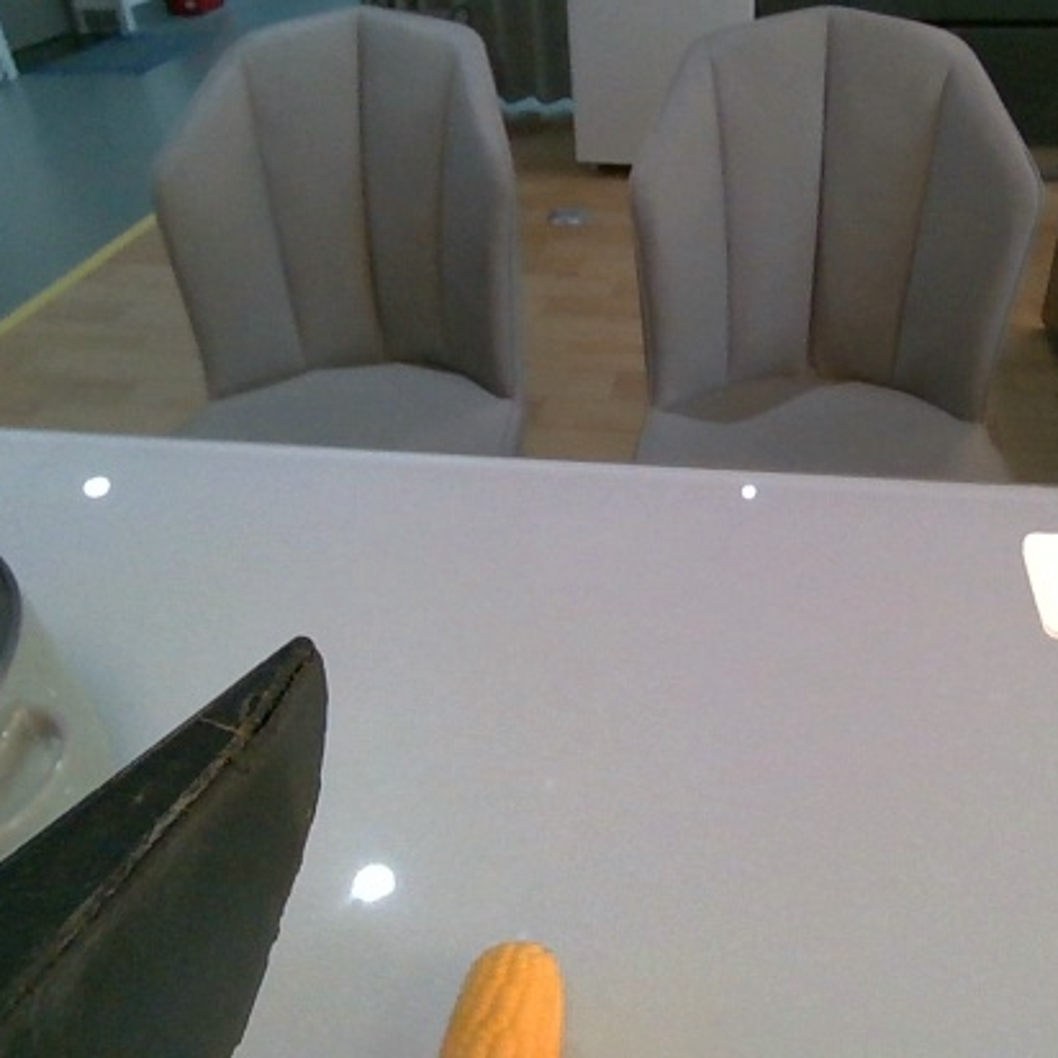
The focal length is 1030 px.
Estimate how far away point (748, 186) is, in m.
1.219
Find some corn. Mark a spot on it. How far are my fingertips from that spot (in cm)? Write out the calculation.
Where the fingertips would meet: at (740, 683), depth ≈ 10.0 cm
Corn: at (509, 1007), depth ≈ 36.9 cm
Forward = object depth - fingertip depth = 36.9 - 10.0 = 26.9 cm
Right of the fingertips ≈ -6.3 cm
Down from the fingertips ≈ 17.9 cm
Straight-line distance = √(forward² + right² + down²) = √(26.9² + (-6.3)² + 17.9²) = 32.9 cm
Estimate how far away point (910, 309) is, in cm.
127.3
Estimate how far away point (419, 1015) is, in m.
0.417
